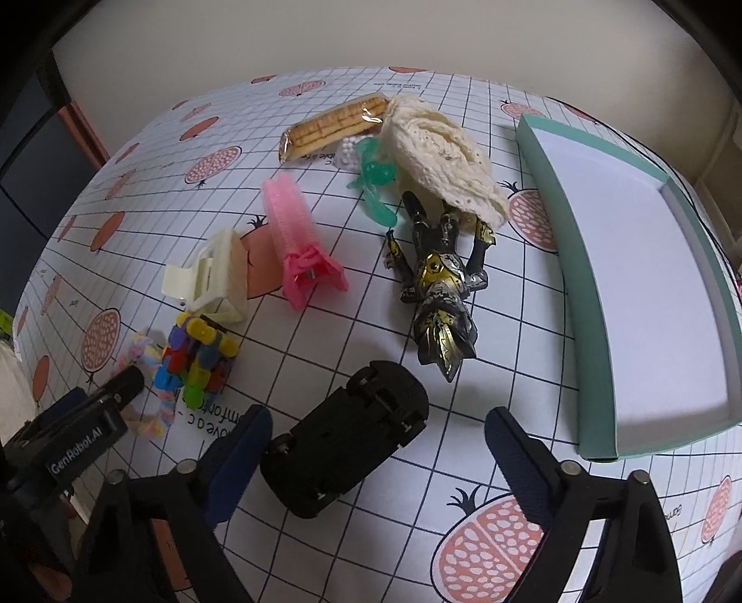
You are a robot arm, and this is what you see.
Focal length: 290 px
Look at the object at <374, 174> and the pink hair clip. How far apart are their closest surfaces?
0.028m
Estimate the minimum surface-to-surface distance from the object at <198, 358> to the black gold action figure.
0.084m
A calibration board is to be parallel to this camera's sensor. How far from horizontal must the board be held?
29°
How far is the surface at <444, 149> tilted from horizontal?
27°
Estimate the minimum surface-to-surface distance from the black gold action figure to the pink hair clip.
0.027m
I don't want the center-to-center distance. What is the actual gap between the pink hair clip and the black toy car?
0.046m
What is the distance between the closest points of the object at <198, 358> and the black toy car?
0.042m
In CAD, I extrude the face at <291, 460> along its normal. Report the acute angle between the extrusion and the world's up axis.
2°
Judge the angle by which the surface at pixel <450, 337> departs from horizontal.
26°
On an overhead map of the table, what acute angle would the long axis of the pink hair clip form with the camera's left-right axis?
69°
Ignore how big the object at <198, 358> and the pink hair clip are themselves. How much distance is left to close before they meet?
0.033m
